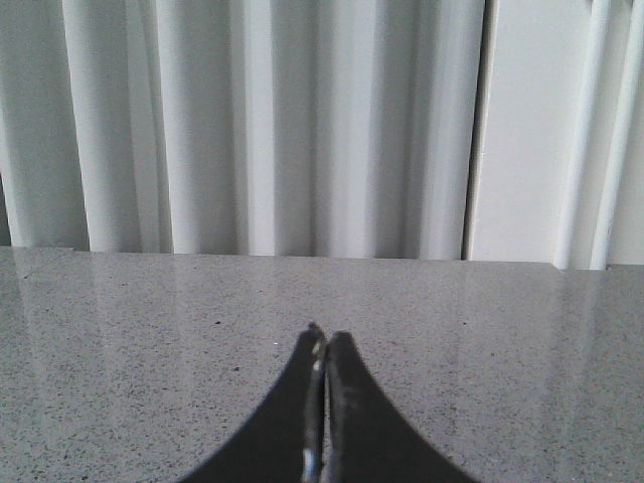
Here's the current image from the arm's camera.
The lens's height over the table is 229 mm.
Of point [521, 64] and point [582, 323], point [521, 64] is higher.
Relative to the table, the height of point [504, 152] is 151 mm.
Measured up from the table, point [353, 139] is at 164 mm.
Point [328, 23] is 306 mm above the table.
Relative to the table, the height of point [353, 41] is 285 mm.
